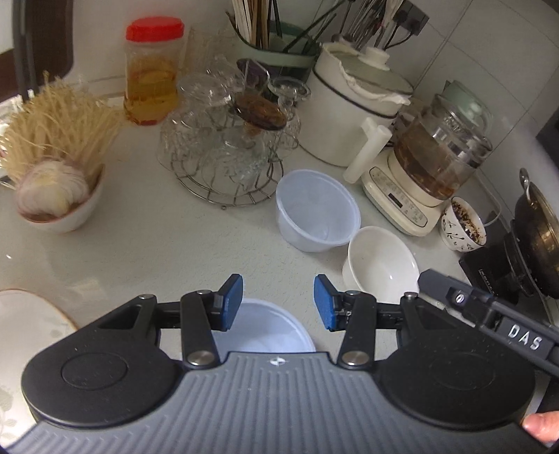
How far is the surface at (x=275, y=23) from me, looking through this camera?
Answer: approx. 0.368 metres
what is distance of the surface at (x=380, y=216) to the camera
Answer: approx. 0.432 metres
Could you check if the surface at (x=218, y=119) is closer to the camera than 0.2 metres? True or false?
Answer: false
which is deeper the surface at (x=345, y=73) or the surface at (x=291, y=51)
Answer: the surface at (x=291, y=51)
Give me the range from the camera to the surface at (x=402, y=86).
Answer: approx. 0.346 metres
